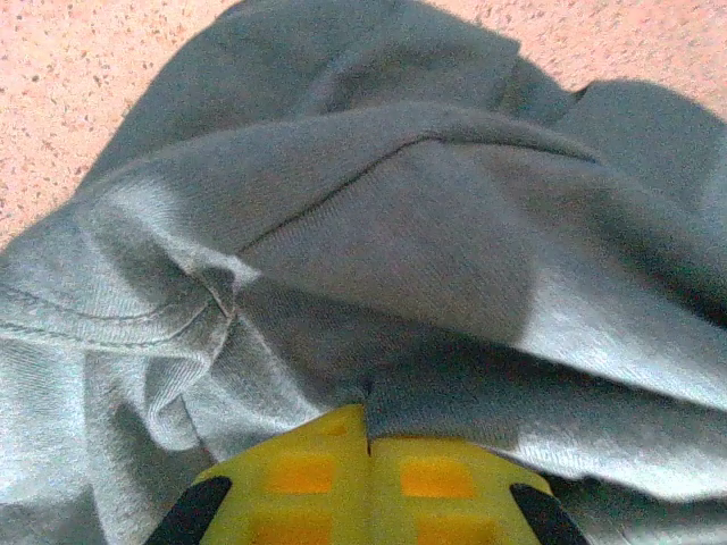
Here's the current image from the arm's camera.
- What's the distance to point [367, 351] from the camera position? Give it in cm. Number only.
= 9.4
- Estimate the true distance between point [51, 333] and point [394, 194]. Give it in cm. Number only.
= 8.8
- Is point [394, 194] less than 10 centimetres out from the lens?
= Yes.
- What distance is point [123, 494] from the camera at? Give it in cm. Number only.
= 12.1
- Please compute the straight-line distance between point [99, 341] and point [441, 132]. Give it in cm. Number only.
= 9.2
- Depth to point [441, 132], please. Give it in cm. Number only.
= 8.3
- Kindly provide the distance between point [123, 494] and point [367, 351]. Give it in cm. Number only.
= 8.5
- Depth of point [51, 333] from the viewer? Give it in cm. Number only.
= 10.4
